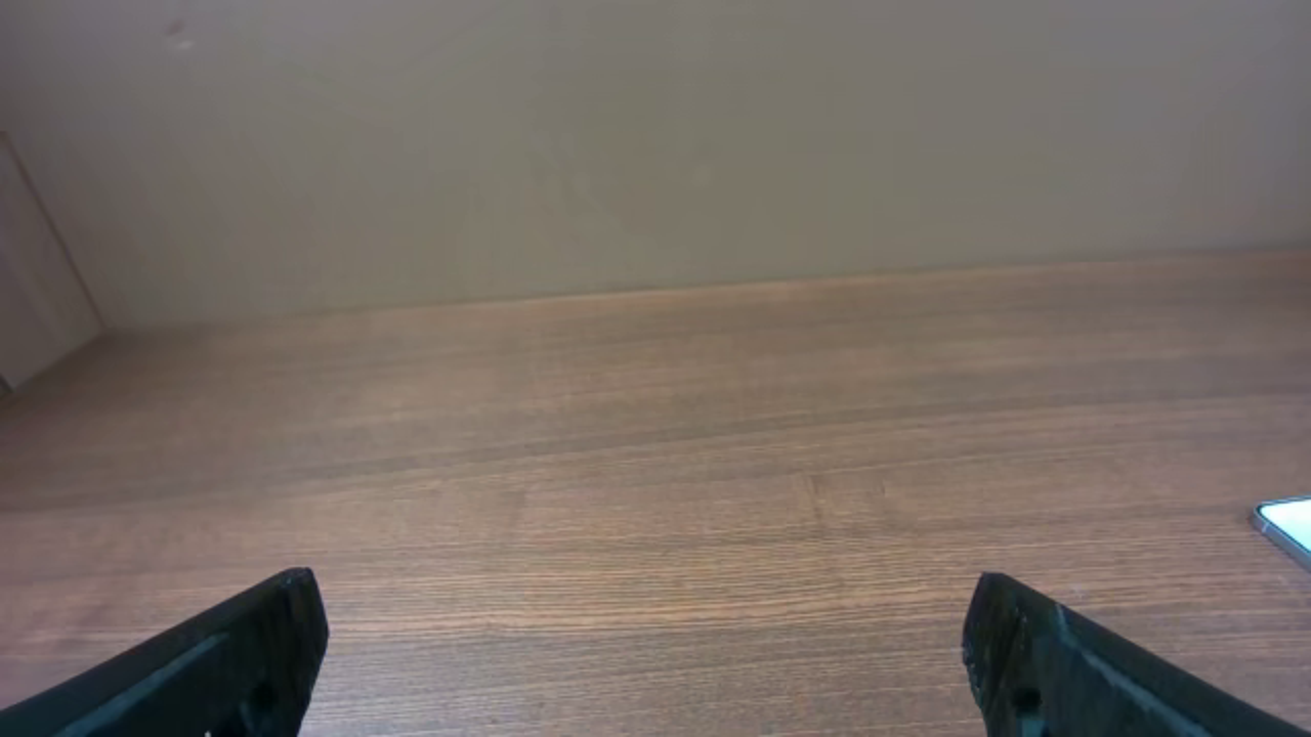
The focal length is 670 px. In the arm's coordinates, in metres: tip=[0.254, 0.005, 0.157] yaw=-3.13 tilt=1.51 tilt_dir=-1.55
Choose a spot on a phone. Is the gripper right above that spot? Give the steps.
Phone: pixel (1281, 518)
Spot straight below the gripper: below the picture
Error right in the picture ~ 0.284 m
Error up in the picture ~ 0.170 m
Picture right, in the arm's axes = (cos(yaw), sin(yaw)) = (cos(-3.13), sin(-3.13)) = (-1.000, -0.012)
Picture up, in the arm's axes = (-sin(yaw), cos(yaw)) = (0.012, -1.000)
Move = error right * picture right + error up * picture up = 0.284 * (-1.000, -0.012) + 0.170 * (0.012, -1.000) = (-0.282, -0.173) m
Goal = tip + move = (0.254, 0.005) + (-0.282, -0.173) = (-0.028, -0.168) m
Distance to move = sqrt((-0.282)**2 + (-0.173)**2) = 0.331 m
Lined up (within 0.02 m)? 0.331 >= 0.02, so no
